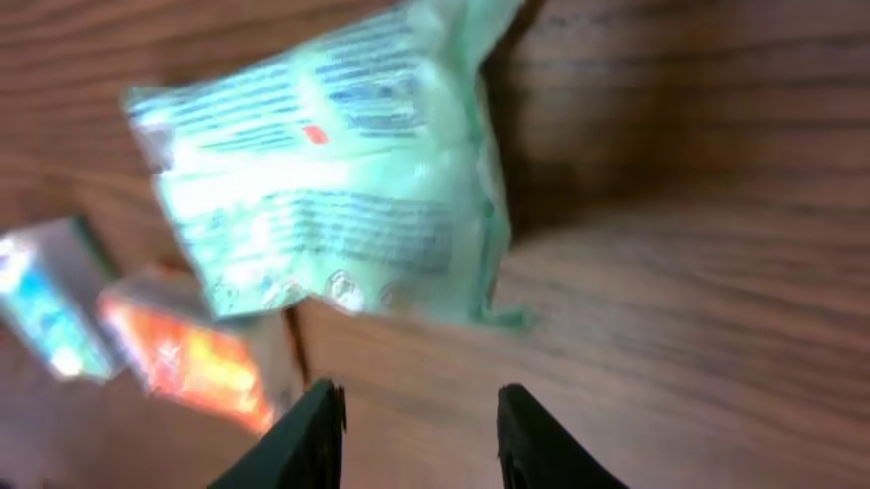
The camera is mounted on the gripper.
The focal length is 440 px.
EE vertical move in image to aim at the bag at 321,154 ... Up.
the bag at 321,154 camera distance ... 3.9 inches.
lateral gap to the bag at 321,154 ... 1.0 inches left.
